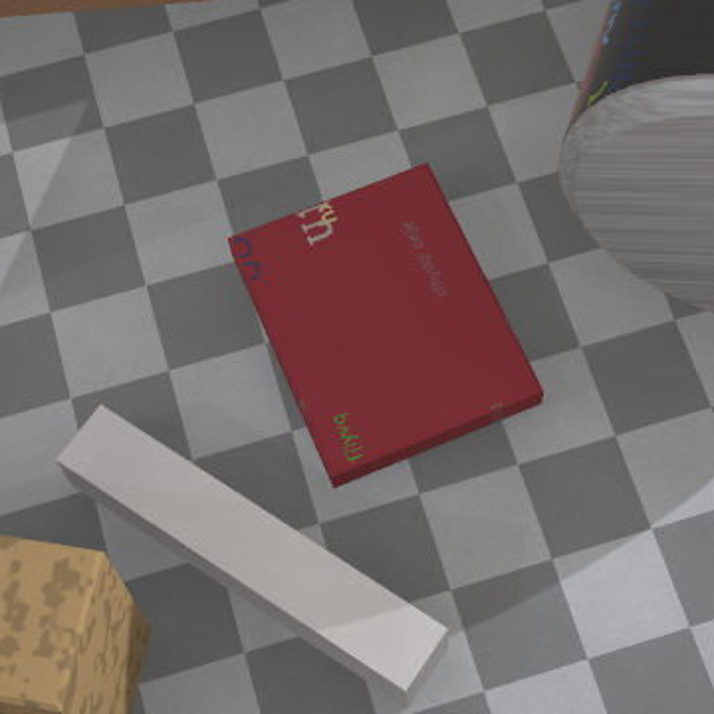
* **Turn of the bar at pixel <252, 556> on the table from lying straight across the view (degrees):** 35
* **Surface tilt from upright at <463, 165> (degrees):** 90
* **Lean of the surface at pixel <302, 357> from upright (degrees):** 90
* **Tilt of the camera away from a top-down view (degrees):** 25
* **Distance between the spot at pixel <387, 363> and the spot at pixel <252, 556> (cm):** 4.5
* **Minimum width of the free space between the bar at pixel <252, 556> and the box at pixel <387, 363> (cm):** 1.3
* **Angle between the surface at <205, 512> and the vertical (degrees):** 90
